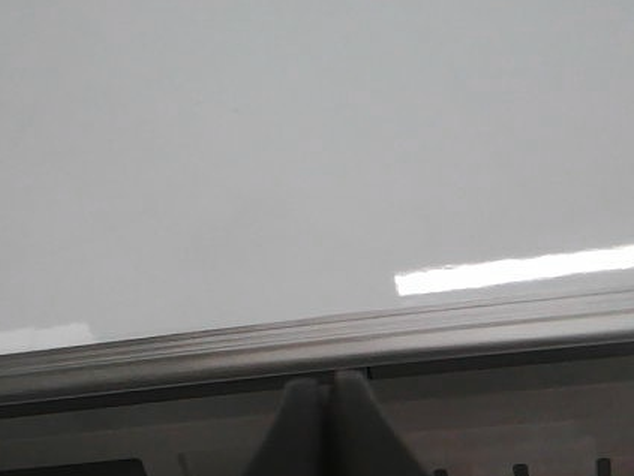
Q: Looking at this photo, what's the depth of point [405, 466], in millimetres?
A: ~85 millimetres
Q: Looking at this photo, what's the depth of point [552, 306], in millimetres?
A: ~284 millimetres
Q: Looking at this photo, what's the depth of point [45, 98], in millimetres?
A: ~335 millimetres
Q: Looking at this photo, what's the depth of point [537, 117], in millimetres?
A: ~291 millimetres
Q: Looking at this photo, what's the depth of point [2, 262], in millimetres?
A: ~333 millimetres
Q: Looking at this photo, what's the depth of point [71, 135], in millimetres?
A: ~331 millimetres
